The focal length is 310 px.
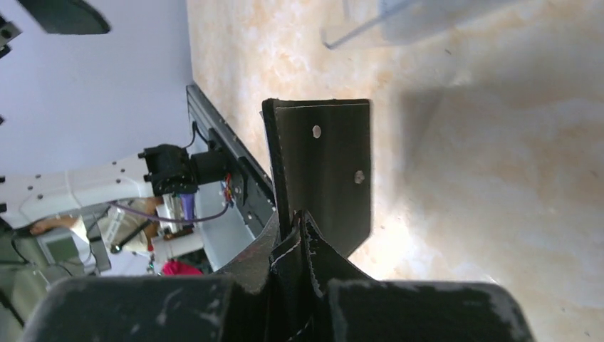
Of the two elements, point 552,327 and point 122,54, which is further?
point 122,54

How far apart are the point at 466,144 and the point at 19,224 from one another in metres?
0.574

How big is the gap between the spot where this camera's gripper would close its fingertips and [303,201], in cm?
0.8

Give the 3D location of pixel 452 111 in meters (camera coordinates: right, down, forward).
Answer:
(0.093, -0.038, 0.189)

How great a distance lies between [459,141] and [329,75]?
14.0 centimetres

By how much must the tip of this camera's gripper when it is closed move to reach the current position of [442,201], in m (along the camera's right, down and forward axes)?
(0.100, -0.001, 0.060)

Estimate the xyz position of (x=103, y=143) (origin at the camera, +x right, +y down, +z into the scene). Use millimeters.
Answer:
(-505, -75, 776)

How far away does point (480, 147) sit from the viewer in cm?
17.9

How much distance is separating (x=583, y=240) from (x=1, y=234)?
0.633 m

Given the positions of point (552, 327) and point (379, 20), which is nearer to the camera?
point (552, 327)

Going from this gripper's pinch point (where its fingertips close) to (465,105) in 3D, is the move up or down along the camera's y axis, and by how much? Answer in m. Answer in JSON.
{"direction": "up", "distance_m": 0.061}

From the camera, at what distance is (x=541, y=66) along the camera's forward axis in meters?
0.145

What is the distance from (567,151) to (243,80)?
0.412m

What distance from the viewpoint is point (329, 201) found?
174 millimetres

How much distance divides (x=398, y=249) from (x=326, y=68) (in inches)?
6.84

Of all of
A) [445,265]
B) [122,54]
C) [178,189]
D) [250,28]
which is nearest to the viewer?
[445,265]

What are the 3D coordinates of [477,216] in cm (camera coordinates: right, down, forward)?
(10.9, 2.7, 19.0)

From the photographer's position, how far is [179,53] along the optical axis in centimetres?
75.2

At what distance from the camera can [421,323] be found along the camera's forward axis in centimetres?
3.1

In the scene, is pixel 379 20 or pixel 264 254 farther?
pixel 379 20

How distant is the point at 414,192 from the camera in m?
0.229

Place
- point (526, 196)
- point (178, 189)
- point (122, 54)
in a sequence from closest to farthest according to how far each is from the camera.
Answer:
point (526, 196)
point (178, 189)
point (122, 54)

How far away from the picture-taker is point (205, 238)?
1.026 m

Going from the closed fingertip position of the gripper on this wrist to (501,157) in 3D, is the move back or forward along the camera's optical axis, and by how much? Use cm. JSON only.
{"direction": "forward", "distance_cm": 2.1}

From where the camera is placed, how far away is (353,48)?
9.87 inches

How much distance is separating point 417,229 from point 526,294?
0.077 metres

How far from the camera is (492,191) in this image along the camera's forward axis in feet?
0.586
